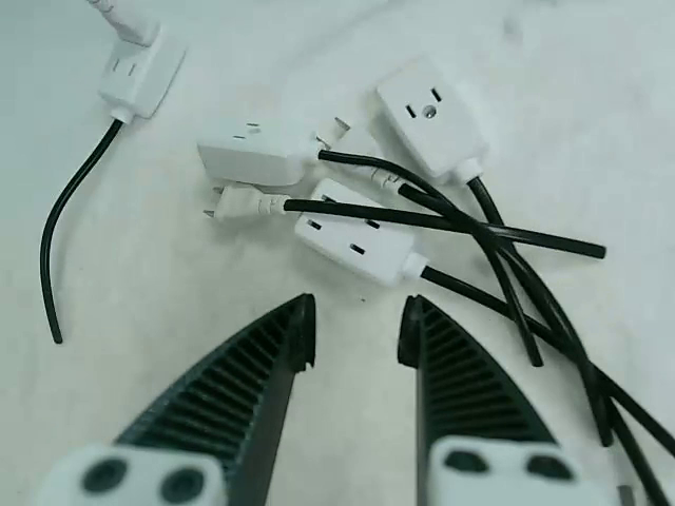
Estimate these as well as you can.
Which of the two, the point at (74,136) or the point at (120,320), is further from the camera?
The point at (74,136).
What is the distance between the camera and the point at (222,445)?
8.3 cm.
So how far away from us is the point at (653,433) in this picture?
15.8 cm.
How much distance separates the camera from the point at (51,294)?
24.7 cm.
